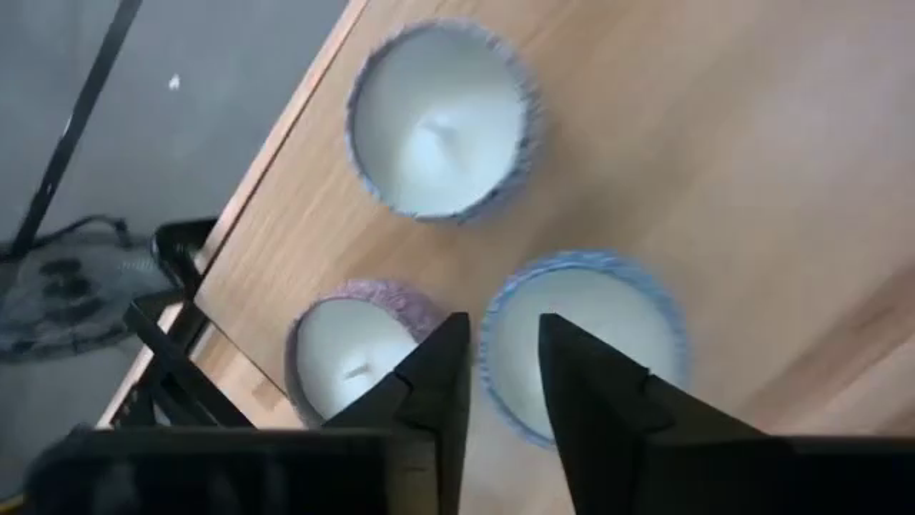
1. How distant is the candles at (x=436, y=122) from the gripper fingertips?
About 2.9 inches.
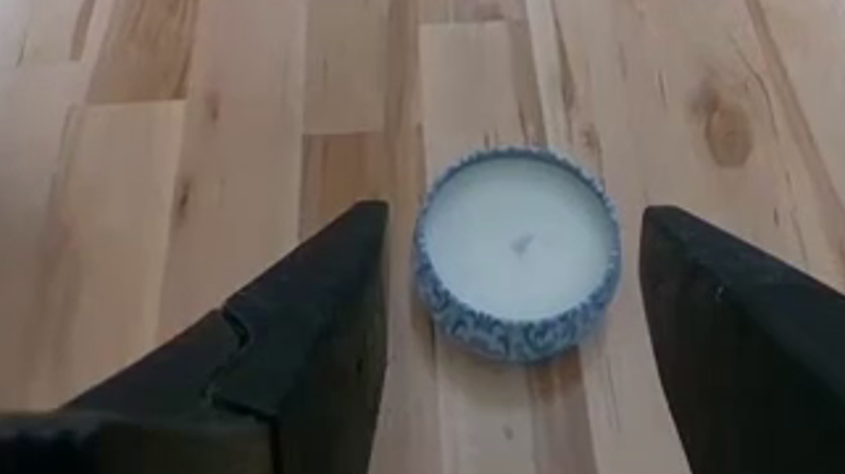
2. How distant is the white candle at (x=514, y=248) from the gripper fingertips?
About 5.9 inches.
